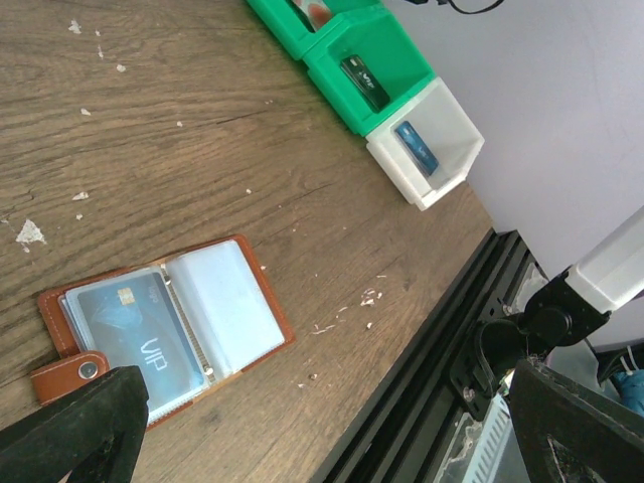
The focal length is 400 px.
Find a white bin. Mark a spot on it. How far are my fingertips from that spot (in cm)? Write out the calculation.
Where the fingertips would meet: pixel (328, 388), depth ≈ 9.5 cm
White bin: pixel (435, 113), depth ≈ 60.1 cm
Forward = object depth − fingertip depth = 60.1 − 9.5 = 50.6 cm
Right of the fingertips ≈ 16.6 cm
Down from the fingertips ≈ -23.6 cm
Distance = √(forward² + right² + down²) = √(50.6² + 16.6² + (-23.6)²) = 58.2 cm
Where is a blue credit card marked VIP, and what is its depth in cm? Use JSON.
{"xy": [426, 160], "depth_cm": 61.0}
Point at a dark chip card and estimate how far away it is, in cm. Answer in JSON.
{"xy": [354, 67], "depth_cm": 58.6}
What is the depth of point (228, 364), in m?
0.29
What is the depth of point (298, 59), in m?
0.52
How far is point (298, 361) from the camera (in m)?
0.34
